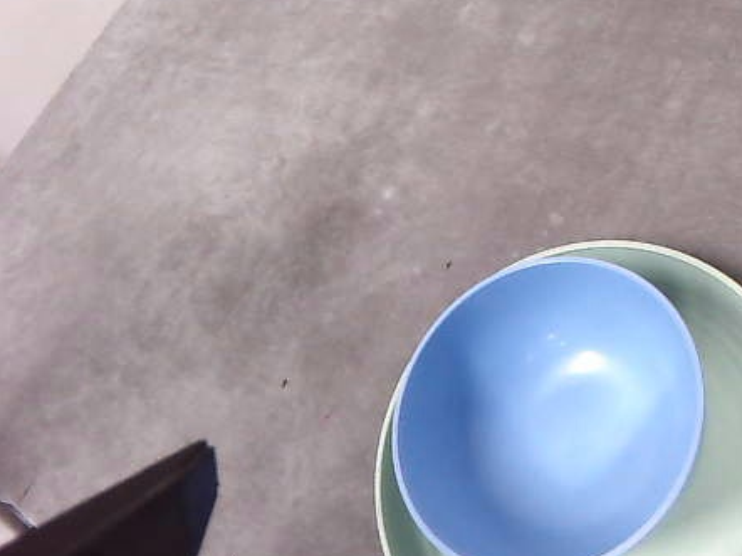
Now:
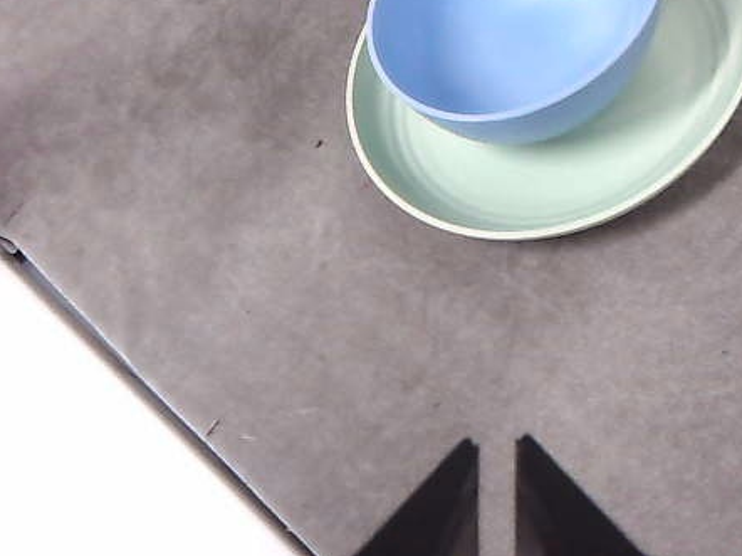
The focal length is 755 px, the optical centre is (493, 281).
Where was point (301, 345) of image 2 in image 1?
out of view
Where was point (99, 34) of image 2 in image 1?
[91, 310]
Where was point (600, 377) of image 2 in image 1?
out of view
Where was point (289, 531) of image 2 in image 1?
out of view
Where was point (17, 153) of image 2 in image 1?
[27, 433]
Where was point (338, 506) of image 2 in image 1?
out of view
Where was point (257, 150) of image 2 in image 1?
[232, 397]
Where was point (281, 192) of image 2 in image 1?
[254, 435]
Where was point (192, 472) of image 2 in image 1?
out of view
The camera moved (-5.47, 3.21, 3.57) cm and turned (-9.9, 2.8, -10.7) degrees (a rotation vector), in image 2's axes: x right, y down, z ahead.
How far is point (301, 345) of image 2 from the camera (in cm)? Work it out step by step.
Same point in image 1: out of view, so can't triangulate
Depth ≈ 36.7 cm
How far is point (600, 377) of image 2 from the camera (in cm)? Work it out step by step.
Same point in image 1: out of view, so can't triangulate
Depth ≈ 31.4 cm
